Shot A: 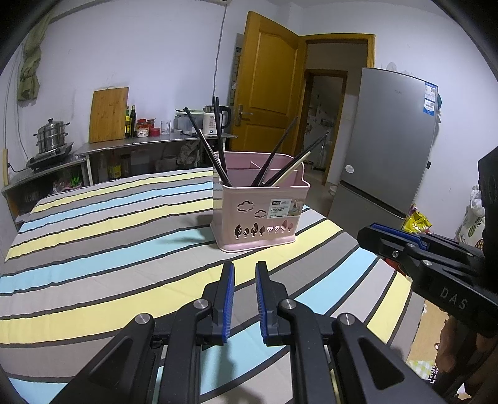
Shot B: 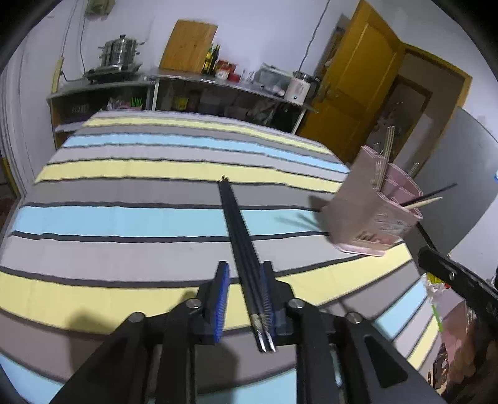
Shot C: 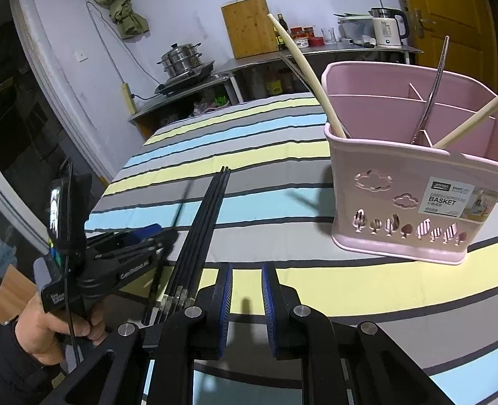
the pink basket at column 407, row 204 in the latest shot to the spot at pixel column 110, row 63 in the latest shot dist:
163.4 cm
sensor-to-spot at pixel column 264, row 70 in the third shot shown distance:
126.0 cm
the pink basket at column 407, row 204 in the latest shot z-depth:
12.1 cm
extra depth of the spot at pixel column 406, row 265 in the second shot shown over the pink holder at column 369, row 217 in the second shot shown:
8.0 cm
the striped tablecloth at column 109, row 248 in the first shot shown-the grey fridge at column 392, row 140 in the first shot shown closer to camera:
The striped tablecloth
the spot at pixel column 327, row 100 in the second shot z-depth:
122.9 cm
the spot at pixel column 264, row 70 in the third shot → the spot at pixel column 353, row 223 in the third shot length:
140.9 cm
